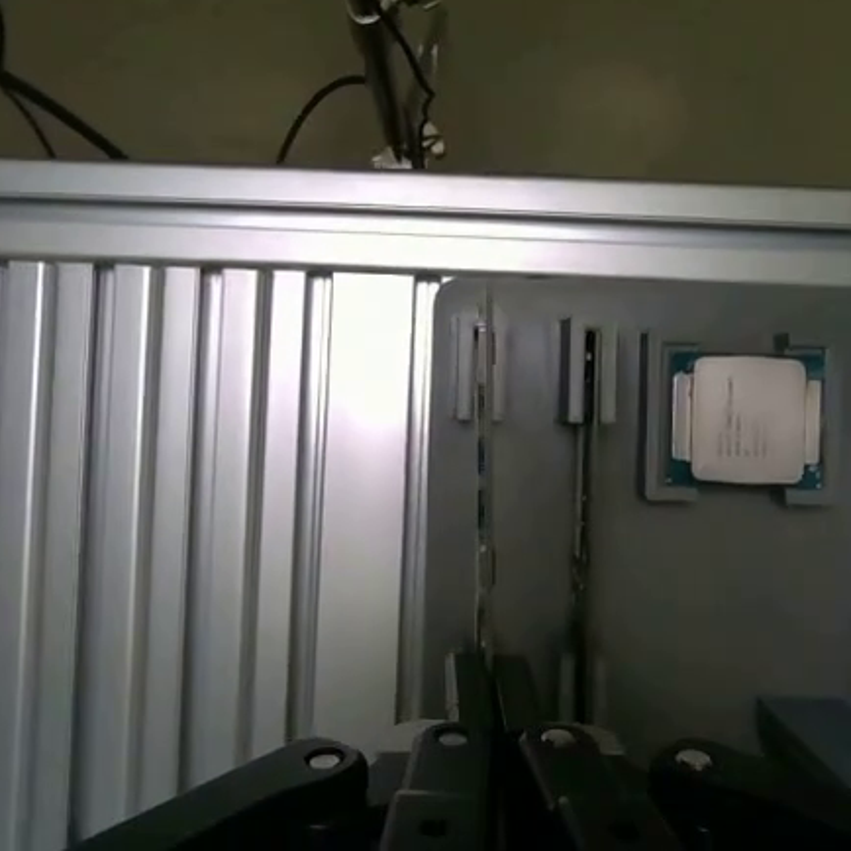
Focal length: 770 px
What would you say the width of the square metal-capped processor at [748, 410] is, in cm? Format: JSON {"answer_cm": 3.8}
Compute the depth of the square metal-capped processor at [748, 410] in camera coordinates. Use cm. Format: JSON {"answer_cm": 25.2}
